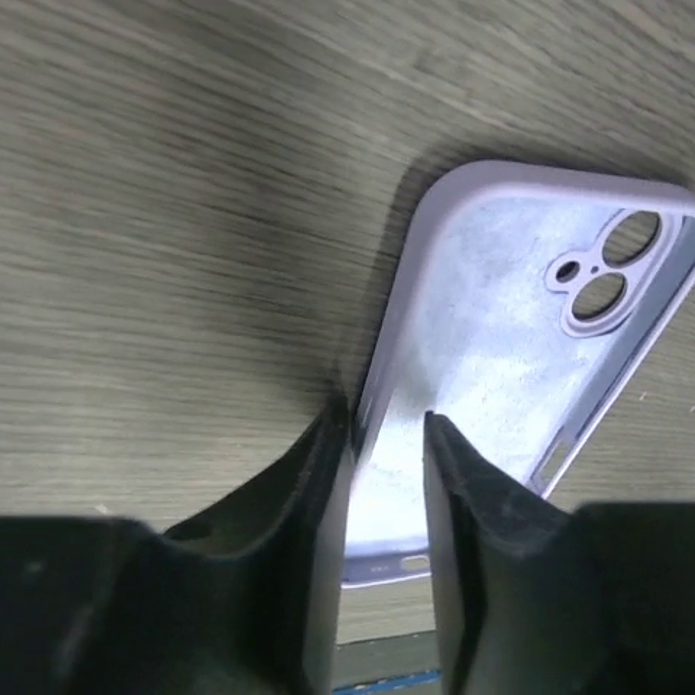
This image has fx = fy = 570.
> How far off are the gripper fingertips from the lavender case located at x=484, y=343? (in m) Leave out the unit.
0.03
